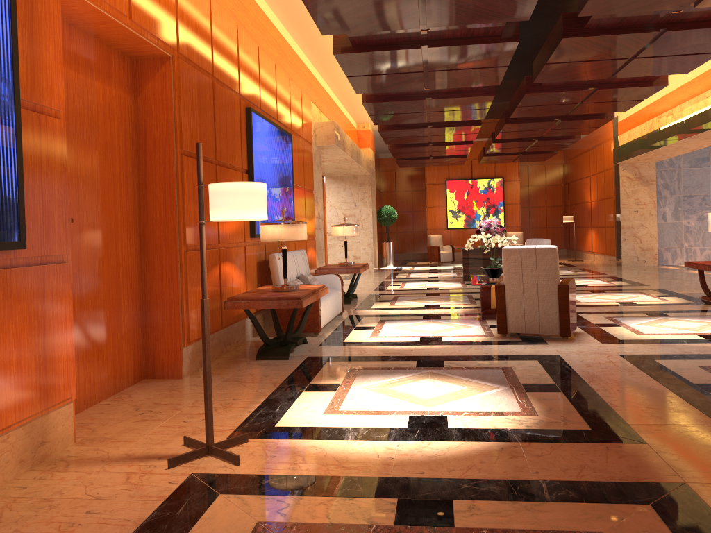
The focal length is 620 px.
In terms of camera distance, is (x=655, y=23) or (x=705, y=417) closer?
(x=705, y=417)

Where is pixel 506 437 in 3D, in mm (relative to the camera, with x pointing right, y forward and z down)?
(834, 3398, 1081)

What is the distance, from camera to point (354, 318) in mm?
8194

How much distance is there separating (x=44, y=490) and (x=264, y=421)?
1.30m

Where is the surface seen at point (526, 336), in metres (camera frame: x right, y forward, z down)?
(1.81, 6.50, 1.00)

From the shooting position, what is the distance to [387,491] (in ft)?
9.00

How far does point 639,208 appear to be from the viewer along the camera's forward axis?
53.4ft

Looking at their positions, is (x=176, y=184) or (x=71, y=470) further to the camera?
(x=176, y=184)

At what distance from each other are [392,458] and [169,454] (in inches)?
47.2

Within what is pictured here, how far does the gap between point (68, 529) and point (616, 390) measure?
137 inches

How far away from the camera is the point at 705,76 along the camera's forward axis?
36.1 feet

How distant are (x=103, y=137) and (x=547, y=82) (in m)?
6.72

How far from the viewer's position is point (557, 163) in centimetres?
2321

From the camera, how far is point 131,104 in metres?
5.00

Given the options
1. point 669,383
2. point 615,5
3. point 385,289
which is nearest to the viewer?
point 669,383

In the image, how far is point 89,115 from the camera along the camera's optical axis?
4391mm

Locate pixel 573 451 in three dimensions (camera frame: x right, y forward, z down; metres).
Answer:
(1.12, 3.16, 1.08)

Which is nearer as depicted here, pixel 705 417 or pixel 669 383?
pixel 705 417

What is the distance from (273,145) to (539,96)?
481 cm

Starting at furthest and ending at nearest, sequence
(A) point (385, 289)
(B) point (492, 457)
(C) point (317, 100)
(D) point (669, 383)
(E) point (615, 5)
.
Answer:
(A) point (385, 289) → (C) point (317, 100) → (E) point (615, 5) → (D) point (669, 383) → (B) point (492, 457)

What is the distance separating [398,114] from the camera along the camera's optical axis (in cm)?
1130

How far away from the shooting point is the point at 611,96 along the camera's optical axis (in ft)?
33.8

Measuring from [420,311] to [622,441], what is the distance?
17.8ft
